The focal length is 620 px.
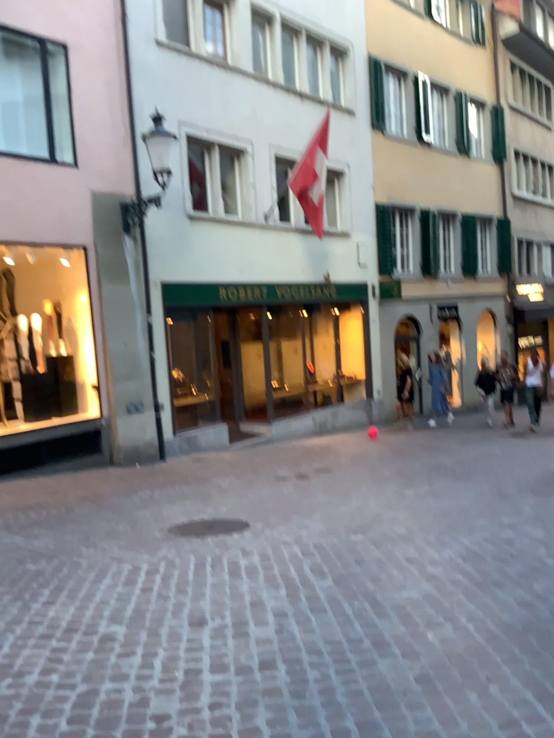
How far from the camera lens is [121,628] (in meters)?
3.10

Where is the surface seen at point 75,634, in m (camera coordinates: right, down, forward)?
(-0.99, 1.35, 3.05)

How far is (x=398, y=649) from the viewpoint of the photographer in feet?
9.15

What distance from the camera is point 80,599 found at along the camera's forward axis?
3.51 m

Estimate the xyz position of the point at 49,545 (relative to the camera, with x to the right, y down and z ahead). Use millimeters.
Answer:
(-1694, 1376, 4613)

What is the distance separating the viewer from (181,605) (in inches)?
133

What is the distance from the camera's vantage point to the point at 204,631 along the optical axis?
9.94 feet

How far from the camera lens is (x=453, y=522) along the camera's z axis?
4809 mm

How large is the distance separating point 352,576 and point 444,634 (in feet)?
2.96

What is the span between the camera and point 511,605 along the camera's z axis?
321 centimetres

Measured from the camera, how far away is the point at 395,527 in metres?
4.76

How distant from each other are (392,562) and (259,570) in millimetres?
861

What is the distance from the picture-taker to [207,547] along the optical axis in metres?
4.45

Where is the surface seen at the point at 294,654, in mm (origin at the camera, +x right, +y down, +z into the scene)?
(83, 1310, 2754)
